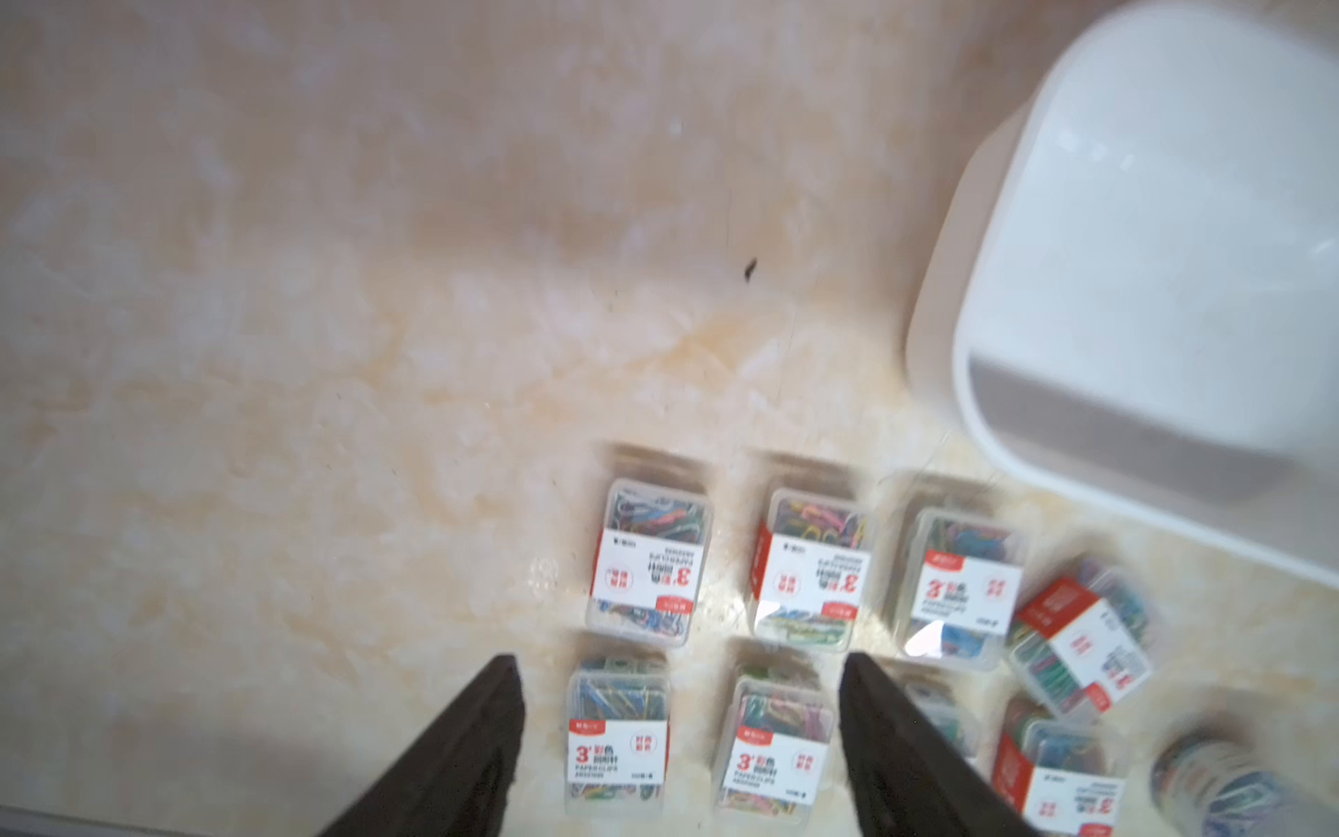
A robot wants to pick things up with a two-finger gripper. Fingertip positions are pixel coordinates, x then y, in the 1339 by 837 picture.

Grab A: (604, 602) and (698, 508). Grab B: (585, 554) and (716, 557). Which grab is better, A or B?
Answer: B

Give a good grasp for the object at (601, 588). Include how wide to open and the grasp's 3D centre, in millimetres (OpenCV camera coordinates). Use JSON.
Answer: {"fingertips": [[577, 542], [718, 568]], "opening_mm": 74, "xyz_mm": [-14, 68, 241]}

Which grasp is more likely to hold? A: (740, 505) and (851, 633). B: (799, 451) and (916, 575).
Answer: A

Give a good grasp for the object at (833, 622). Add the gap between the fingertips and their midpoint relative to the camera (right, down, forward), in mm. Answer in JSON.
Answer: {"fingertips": [[720, 541], [873, 610]], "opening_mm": 89, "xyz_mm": [63, 79, 244]}

